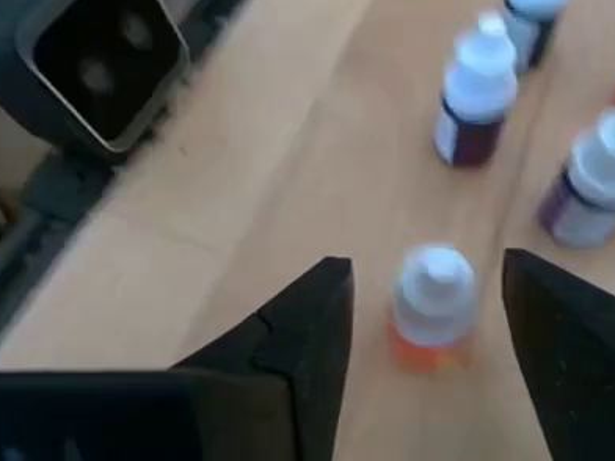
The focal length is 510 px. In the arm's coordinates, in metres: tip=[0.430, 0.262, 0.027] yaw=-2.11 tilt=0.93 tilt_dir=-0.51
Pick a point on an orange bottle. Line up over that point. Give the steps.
Orange bottle: pixel (432, 308)
Spot straight below the gripper: (425, 309)
Offset right in the picture ≈ -0.001 m
Offset up in the picture ≈ -0.014 m
Picture right, in the arm's axes = (cos(yaw), sin(yaw)) = (cos(-2.11), sin(-2.11)) = (-0.513, -0.858)
Picture up, in the arm's axes = (-sin(yaw), cos(yaw)) = (0.858, -0.513)
Move = offset right × picture right + offset up × picture up = -0.001 × (-0.513, -0.858) + (-0.014) × (0.858, -0.513) = (-0.011, 0.008) m
Target = tip + move = (0.430, 0.262) + (-0.011, 0.008) = (0.419, 0.270) m
Distance to move = √((-0.011)² + 0.008²) = 0.014 m
Lined up to begin with (within 0.02 m)? 0.014 < 0.02, so yes
